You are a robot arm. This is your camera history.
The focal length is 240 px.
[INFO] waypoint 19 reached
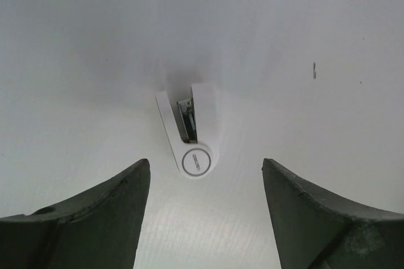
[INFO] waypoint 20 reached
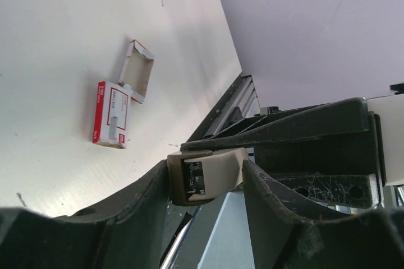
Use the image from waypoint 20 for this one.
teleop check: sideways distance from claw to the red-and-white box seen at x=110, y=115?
It comes to 0.101 meters to the left.

